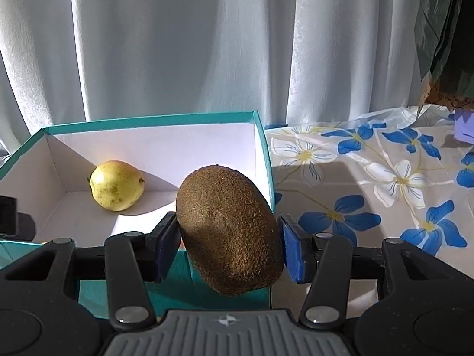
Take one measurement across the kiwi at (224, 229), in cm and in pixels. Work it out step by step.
Real size: about 3.7 cm
Opposite edges: (183, 241), (273, 216)
Apparent size = sqrt((273 - 183)^2 + (241 - 216)^2) = 93 px
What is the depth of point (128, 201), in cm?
37.3
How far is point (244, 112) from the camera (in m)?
0.365
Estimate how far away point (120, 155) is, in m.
0.399
